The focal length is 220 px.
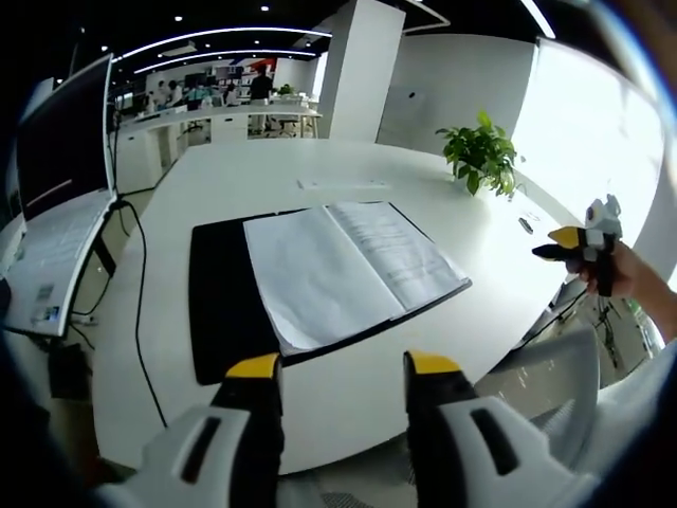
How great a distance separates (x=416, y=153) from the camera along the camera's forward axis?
4.011 ft

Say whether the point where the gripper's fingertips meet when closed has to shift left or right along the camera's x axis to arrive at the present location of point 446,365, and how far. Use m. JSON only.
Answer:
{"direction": "right", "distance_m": 0.046}

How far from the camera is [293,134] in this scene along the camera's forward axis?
3.860 metres

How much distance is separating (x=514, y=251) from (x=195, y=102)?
20.097 feet

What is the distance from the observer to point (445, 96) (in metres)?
2.227

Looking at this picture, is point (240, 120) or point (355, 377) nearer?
point (355, 377)

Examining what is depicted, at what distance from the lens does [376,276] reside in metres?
0.359

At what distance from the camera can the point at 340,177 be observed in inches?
26.77

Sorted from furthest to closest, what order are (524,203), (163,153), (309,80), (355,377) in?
1. (309,80)
2. (163,153)
3. (524,203)
4. (355,377)

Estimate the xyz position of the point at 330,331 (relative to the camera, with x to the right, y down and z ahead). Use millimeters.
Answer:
(-15, 101, 279)

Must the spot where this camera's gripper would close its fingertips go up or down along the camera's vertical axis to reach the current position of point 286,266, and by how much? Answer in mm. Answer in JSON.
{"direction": "up", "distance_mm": 40}

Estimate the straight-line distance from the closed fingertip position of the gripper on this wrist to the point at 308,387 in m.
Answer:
0.146

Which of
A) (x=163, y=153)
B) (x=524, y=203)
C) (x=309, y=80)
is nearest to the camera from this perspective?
(x=524, y=203)

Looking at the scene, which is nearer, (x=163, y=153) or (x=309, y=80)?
(x=163, y=153)

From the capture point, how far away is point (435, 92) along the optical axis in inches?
92.05

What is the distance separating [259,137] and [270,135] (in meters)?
0.224

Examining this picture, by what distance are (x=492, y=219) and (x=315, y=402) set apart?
2.723ft

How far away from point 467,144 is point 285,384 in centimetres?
100.4

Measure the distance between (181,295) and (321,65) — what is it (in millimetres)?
7328

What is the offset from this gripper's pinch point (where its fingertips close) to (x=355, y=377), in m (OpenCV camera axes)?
(0.013, 0.089, 0.124)

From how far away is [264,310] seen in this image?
11.30 inches

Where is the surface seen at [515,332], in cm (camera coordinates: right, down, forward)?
(33.6, 15.2, 31.5)

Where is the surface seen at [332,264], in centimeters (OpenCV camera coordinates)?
(-1.5, 1.6, 36.8)

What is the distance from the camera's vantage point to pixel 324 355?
0.837 feet

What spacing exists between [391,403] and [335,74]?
316.4cm

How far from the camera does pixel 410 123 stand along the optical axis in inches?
112.60
